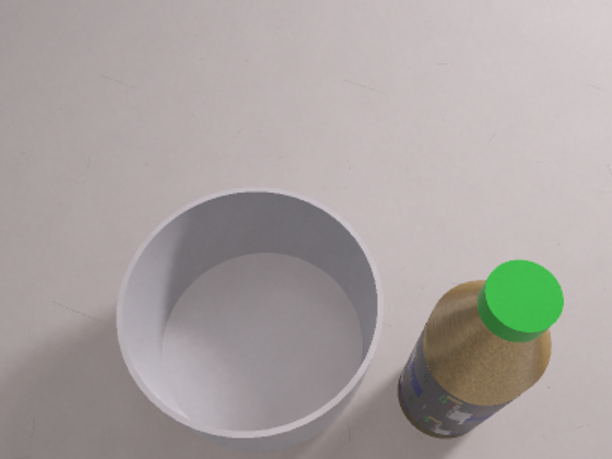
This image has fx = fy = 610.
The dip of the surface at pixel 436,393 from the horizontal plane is 90 deg.
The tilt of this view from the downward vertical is 28 deg.
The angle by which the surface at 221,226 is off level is 88 deg.
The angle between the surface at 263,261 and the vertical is 88 deg.
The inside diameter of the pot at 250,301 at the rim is 13.8 cm.
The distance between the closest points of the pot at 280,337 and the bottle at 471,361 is 2.0 cm.
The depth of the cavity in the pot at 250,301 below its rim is 7.7 cm.
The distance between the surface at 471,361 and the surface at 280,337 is 16.8 cm.
